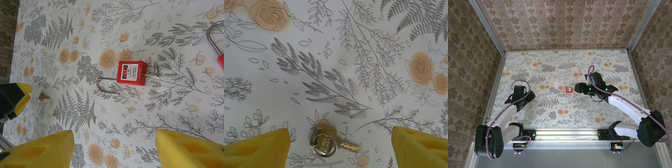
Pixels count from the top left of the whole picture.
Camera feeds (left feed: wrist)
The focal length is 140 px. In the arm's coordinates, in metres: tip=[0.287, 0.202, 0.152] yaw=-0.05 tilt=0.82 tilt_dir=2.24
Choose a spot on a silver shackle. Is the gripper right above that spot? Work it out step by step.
Silver shackle: pixel (211, 41)
Going straight down, the gripper lands at: (166, 117)
Offset right in the image ≈ 0.065 m
Offset up in the image ≈ 0.102 m
Image right, in the arm's axes = (cos(yaw), sin(yaw)) = (cos(-0.05), sin(-0.05)) = (0.999, -0.050)
Image up, in the arm's axes = (-sin(yaw), cos(yaw)) = (0.050, 0.999)
Move = offset right × image right + offset up × image up = 0.065 × (0.999, -0.050) + 0.102 × (0.050, 0.999) = (0.070, 0.099) m
Goal = tip + move = (0.287, 0.202) + (0.070, 0.099) = (0.357, 0.301) m
Length of the move = √(0.070² + 0.099²) = 0.121 m
Lined up (within 0.02 m)? 0.121 ≥ 0.02, so no
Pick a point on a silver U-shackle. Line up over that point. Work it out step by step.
Silver U-shackle: pixel (97, 84)
Going straight down, the gripper lands at: (166, 117)
Offset right in the image ≈ -0.134 m
Offset up in the image ≈ 0.064 m
Image right, in the arm's axes = (cos(yaw), sin(yaw)) = (cos(-0.05), sin(-0.05)) = (0.999, -0.050)
Image up, in the arm's axes = (-sin(yaw), cos(yaw)) = (0.050, 0.999)
Move = offset right × image right + offset up × image up = -0.134 × (0.999, -0.050) + 0.064 × (0.050, 0.999) = (-0.131, 0.071) m
Goal = tip + move = (0.287, 0.202) + (-0.131, 0.071) = (0.156, 0.273) m
Length of the move = √((-0.131)² + 0.071²) = 0.149 m
Already lined up (within 0.02 m)? 0.149 ≥ 0.02, so no
